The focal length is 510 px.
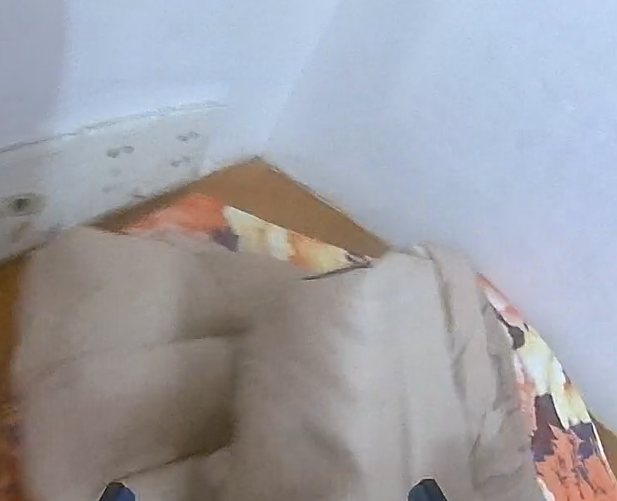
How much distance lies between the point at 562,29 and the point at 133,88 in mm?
441

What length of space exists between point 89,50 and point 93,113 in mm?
61

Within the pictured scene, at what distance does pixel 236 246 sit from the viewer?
1.385 ft

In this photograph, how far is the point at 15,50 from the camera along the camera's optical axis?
283 millimetres

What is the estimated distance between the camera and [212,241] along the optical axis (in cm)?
41.3

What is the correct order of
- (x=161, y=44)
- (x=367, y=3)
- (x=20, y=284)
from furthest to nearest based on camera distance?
(x=367, y=3), (x=161, y=44), (x=20, y=284)

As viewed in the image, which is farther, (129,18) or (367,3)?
(367,3)

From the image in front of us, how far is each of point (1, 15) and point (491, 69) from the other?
0.48 metres

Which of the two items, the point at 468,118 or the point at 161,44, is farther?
the point at 468,118

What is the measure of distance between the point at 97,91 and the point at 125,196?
0.423ft

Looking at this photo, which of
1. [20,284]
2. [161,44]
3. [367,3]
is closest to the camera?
[20,284]

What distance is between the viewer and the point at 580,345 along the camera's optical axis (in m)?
0.58

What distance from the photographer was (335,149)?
0.64 metres

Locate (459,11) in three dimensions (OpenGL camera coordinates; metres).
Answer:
(0.170, 0.280, -0.517)

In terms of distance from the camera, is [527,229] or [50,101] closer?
[50,101]

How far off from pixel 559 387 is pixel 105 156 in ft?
1.73

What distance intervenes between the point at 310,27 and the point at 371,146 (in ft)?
0.54

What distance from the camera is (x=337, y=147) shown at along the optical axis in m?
0.64

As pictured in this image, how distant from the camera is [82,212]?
42.9 centimetres

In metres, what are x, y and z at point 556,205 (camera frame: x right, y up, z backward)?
(0.290, 0.066, -0.549)

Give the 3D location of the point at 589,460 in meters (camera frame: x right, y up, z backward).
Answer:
(0.304, -0.202, -0.446)

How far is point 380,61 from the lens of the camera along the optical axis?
578mm

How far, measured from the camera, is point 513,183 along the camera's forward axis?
1.847 ft
